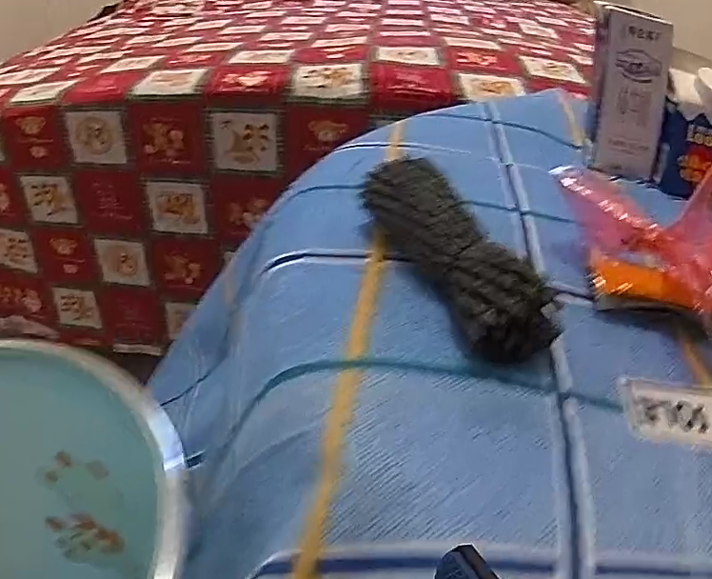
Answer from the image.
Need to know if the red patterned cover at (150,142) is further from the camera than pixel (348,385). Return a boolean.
True
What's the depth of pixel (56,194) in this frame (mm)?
About 740 millimetres from the camera.
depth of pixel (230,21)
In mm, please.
I'd estimate 1110 millimetres.
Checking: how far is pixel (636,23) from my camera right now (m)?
Roughly 0.366 metres from the viewpoint.
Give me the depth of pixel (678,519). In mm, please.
Its depth is about 162 millimetres.
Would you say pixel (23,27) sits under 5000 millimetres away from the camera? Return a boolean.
True
